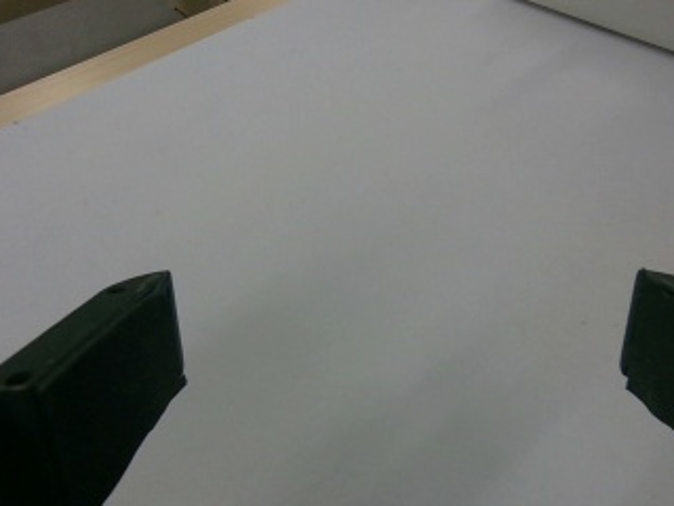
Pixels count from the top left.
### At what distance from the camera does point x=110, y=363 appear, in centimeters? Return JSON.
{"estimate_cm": 7.0}

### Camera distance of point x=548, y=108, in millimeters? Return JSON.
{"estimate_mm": 280}

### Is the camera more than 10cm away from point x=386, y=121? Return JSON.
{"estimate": true}

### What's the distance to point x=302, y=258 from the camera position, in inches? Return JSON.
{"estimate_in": 9.1}

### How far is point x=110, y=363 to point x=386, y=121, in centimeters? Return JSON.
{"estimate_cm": 25.1}

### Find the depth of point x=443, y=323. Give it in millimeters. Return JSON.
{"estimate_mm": 198}

